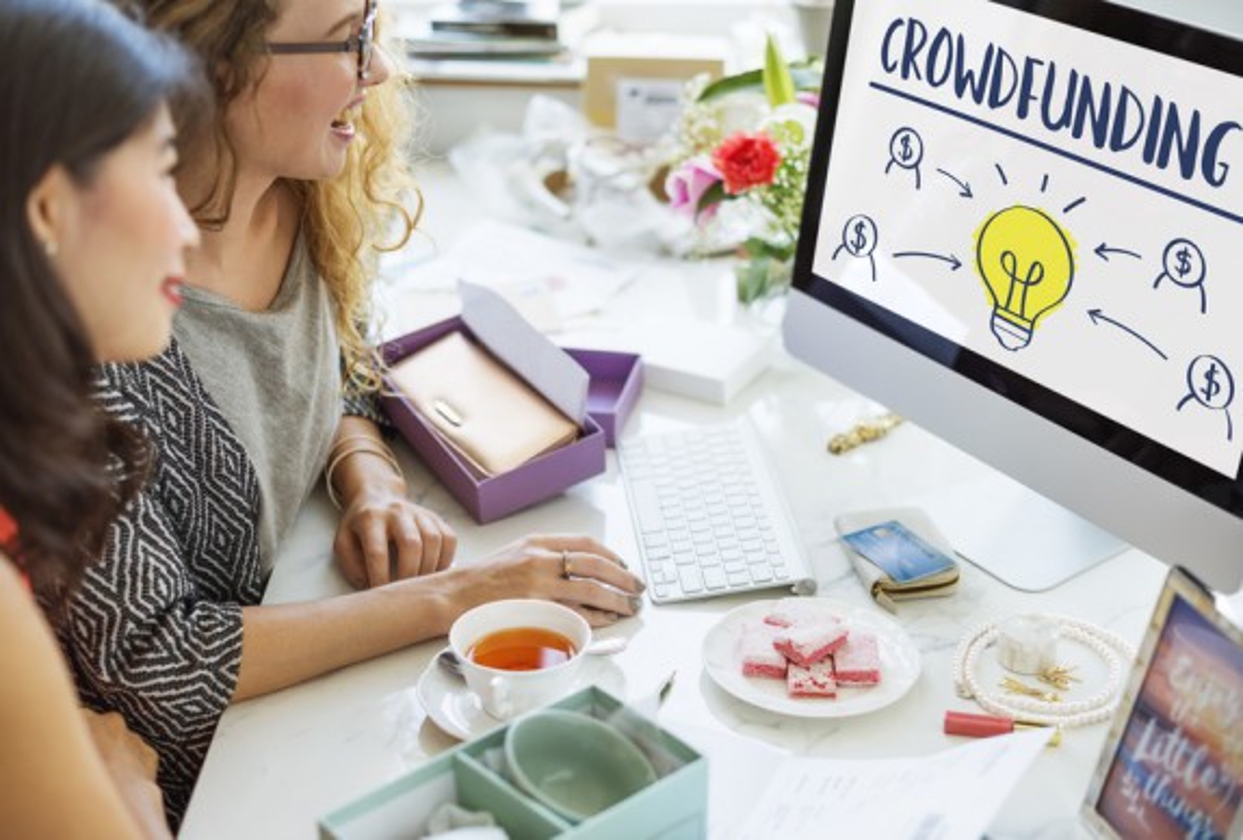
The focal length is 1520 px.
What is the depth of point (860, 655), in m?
1.235
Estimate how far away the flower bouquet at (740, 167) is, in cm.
193.8
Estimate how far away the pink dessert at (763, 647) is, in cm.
124.5
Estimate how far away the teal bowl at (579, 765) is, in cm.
99.7
